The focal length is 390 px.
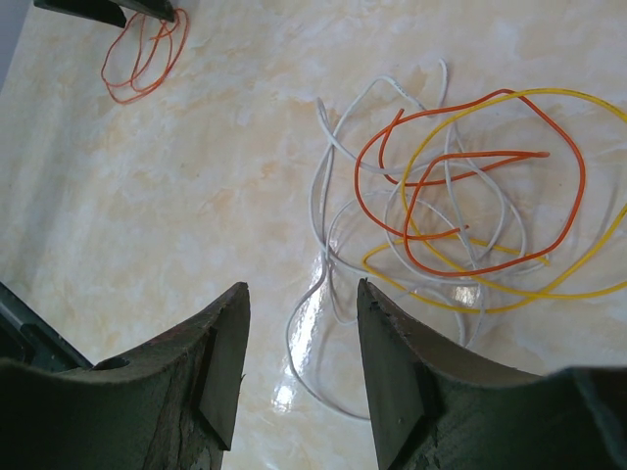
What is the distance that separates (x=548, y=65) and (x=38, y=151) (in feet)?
1.830

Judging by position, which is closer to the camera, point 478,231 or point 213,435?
point 213,435

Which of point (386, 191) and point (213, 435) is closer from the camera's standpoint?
point (213, 435)

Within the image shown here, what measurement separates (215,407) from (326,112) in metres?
0.213

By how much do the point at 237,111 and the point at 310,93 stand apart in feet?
0.225

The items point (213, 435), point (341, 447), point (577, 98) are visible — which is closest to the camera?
point (213, 435)

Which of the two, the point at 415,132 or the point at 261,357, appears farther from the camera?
the point at 261,357

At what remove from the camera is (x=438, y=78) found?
0.726ft

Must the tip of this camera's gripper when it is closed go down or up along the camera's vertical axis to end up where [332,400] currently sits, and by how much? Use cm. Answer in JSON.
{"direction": "down", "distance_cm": 7.4}

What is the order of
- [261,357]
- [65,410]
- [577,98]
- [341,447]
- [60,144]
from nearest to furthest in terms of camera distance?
[65,410] < [577,98] < [341,447] < [261,357] < [60,144]

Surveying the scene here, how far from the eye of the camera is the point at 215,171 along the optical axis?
30.6 centimetres

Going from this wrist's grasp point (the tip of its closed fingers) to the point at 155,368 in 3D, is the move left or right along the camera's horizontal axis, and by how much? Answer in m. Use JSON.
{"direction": "left", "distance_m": 0.025}

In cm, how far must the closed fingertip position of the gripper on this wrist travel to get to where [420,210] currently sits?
9.7

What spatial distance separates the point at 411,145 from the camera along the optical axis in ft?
0.731

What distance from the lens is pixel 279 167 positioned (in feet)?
0.893

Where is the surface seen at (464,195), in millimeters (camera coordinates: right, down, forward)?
(80, -23, 202)

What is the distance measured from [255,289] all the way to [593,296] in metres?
0.190

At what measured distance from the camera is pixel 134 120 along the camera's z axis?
0.382 meters

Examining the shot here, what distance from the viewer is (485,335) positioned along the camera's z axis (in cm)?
18.5

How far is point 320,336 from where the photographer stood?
0.232m

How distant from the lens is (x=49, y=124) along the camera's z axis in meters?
0.484

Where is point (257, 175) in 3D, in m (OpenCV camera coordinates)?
(-0.041, -0.046, 0.282)

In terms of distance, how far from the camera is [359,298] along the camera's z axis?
143 mm

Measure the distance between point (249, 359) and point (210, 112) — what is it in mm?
204

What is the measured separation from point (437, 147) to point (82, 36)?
1.617 feet

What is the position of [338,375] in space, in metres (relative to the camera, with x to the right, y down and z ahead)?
(0.014, 0.079, 0.221)

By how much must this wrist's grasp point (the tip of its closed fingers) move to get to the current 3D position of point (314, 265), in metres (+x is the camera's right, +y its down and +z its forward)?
(0.005, -0.003, 0.094)
